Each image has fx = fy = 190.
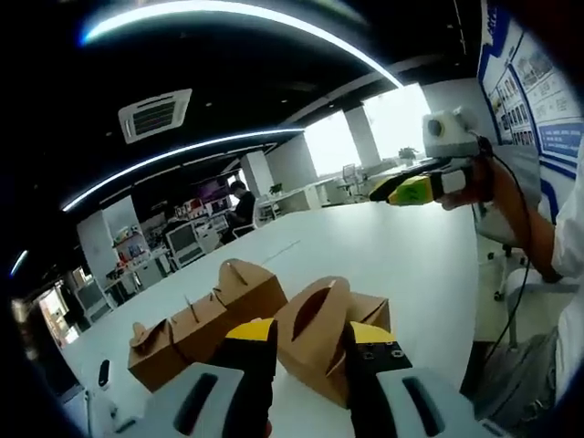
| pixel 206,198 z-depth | 117.6 in |
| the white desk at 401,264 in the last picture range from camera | 13.8 in |
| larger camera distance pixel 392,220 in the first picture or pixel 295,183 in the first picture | pixel 295,183 in the first picture |
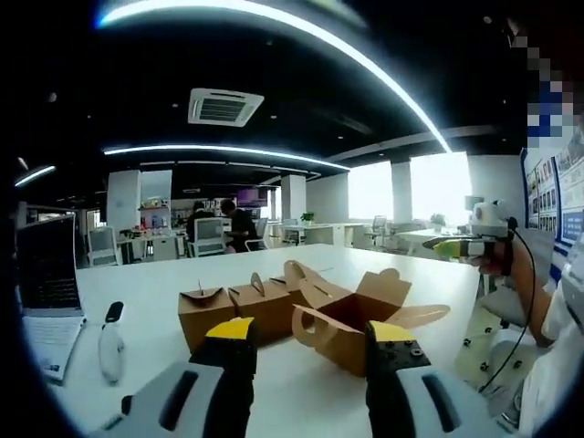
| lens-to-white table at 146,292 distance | 17.5 in |
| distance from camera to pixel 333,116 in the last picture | 113.4 in |
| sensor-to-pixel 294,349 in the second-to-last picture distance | 5.6 in |
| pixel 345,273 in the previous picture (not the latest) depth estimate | 15.6 in |
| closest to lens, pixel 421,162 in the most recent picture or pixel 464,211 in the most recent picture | pixel 464,211 in the most recent picture |
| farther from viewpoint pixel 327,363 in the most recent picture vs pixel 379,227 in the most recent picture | pixel 379,227 in the most recent picture |
